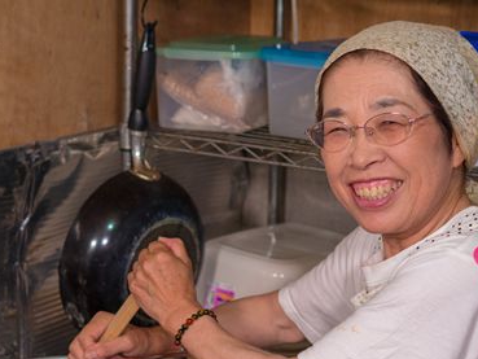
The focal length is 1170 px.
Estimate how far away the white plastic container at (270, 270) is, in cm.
222.5
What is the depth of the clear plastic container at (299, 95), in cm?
207.4
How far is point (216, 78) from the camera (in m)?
2.162
